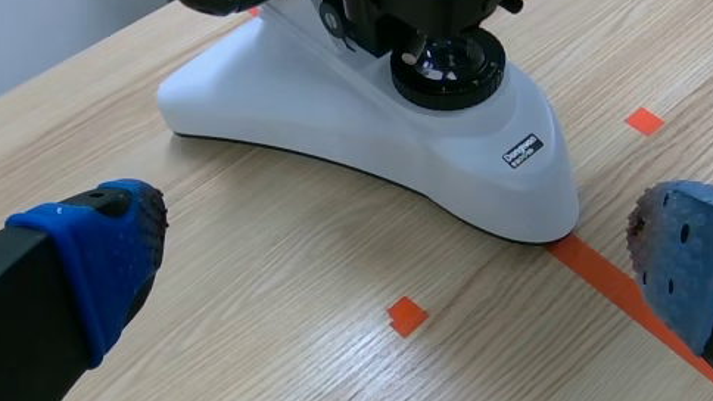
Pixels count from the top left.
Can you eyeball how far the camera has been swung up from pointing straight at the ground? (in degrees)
Roughly 37 deg
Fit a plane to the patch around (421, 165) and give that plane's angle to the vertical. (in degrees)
Roughly 10 deg
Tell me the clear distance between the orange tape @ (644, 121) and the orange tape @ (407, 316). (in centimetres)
Roughly 19 cm
